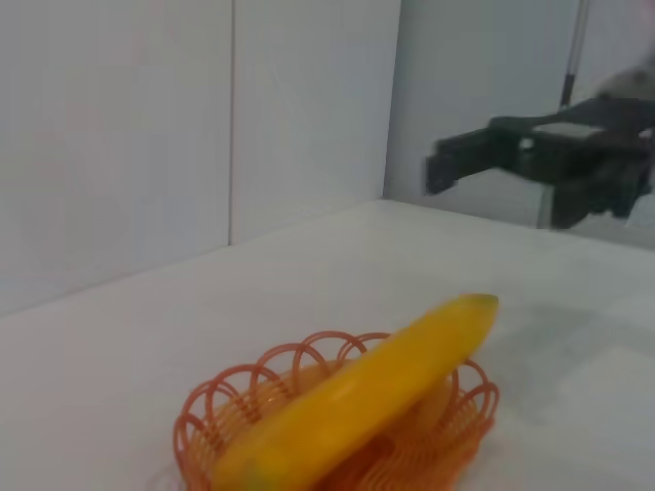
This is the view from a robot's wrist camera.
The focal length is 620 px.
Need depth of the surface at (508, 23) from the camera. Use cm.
88.0cm, roughly.

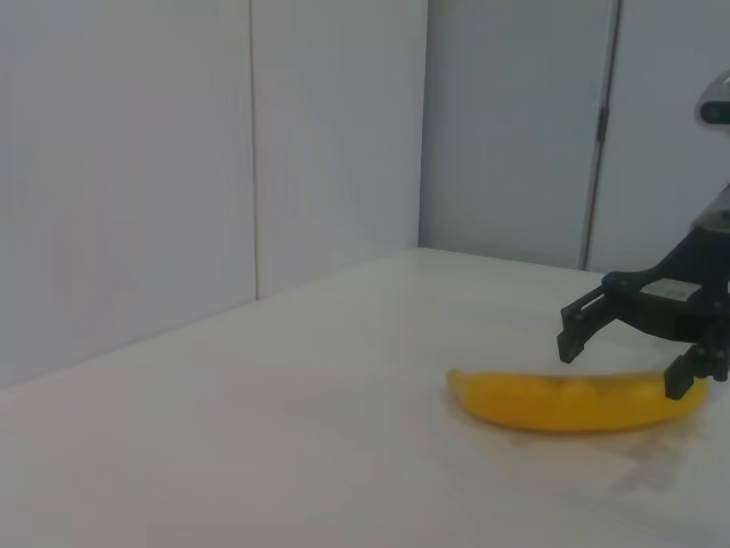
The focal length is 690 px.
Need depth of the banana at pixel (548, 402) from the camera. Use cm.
47.2cm, roughly.

